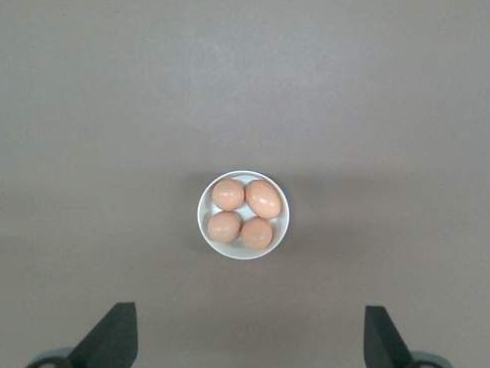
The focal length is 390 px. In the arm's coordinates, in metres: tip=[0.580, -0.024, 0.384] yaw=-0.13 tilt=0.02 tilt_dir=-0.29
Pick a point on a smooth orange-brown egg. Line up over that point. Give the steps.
Smooth orange-brown egg: at (255, 229)
Going straight down, the gripper lands at: (263, 188)
Gap right in the image ≈ -0.011 m
Gap up in the image ≈ -0.054 m
Image right, in the arm's axes = (cos(yaw), sin(yaw)) = (cos(-0.13), sin(-0.13)) = (0.992, -0.130)
Image up, in the arm's axes = (-sin(yaw), cos(yaw)) = (0.130, 0.992)
Move = gap right · image right + gap up · image up = -0.011 · (0.992, -0.130) + (-0.054) · (0.130, 0.992) = (-0.018, -0.052) m
Target = tip + move = (0.580, -0.024) + (-0.018, -0.052) = (0.562, -0.076) m
Distance to move = √((-0.018)² + (-0.052)²) = 0.055 m
Lined up before the move (within 0.02 m)? 0.055 ≥ 0.02, so no
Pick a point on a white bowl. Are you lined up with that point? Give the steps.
White bowl: at (233, 249)
Going straight down, the gripper lands at: (263, 188)
Gap right in the image ≈ -0.042 m
Gap up in the image ≈ -0.083 m
Image right, in the arm's axes = (cos(yaw), sin(yaw)) = (cos(-0.13), sin(-0.13)) = (0.992, -0.130)
Image up, in the arm's axes = (-sin(yaw), cos(yaw)) = (0.130, 0.992)
Move = gap right · image right + gap up · image up = -0.042 · (0.992, -0.130) + (-0.083) · (0.130, 0.992) = (-0.052, -0.077) m
Target = tip + move = (0.580, -0.024) + (-0.052, -0.077) = (0.528, -0.101) m
Distance to move = √((-0.052)² + (-0.077)²) = 0.093 m
Lined up (within 0.02 m)? 0.093 ≥ 0.02, so no
